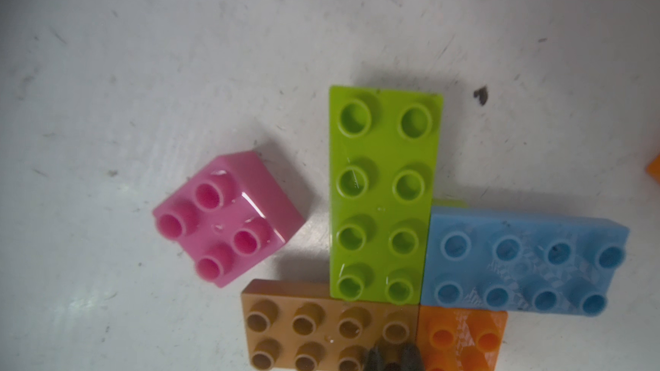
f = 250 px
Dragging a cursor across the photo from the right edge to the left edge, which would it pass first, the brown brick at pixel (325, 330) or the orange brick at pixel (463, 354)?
the orange brick
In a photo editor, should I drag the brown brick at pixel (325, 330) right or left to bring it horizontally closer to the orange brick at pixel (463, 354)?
right
